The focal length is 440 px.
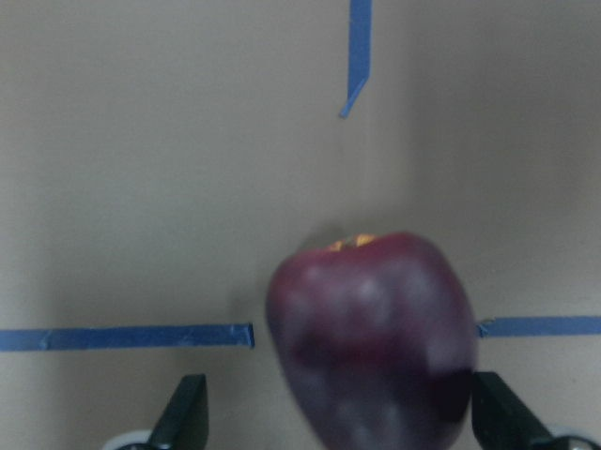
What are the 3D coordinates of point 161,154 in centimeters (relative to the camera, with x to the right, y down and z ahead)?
(-6.3, -3.0, 18.8)

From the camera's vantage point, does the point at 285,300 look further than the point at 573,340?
No

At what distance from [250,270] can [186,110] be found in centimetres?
7.5

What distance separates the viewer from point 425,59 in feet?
0.626

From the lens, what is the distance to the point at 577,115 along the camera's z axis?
20.0 cm

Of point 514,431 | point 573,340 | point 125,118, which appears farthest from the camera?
point 573,340

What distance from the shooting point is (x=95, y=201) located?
188 millimetres

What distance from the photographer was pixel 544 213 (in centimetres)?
20.4

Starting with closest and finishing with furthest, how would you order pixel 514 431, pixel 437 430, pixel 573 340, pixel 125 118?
pixel 514 431, pixel 437 430, pixel 125 118, pixel 573 340

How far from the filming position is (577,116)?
0.657 ft

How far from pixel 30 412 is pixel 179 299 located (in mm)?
85

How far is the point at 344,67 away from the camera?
0.189 meters

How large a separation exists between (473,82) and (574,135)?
0.054 m

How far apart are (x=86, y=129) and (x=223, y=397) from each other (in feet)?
0.437

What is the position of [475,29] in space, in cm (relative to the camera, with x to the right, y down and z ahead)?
(7.3, -8.5, 19.1)

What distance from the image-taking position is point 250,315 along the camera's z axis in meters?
0.201

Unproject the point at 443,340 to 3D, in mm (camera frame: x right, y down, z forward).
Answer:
(49, 42, 159)

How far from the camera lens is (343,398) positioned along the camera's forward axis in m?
0.160

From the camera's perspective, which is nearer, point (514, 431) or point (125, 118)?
point (514, 431)

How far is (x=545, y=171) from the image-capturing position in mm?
202

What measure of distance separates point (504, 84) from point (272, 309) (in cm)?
14.2

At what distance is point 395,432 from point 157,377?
0.110 metres

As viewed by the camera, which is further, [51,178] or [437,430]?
[51,178]
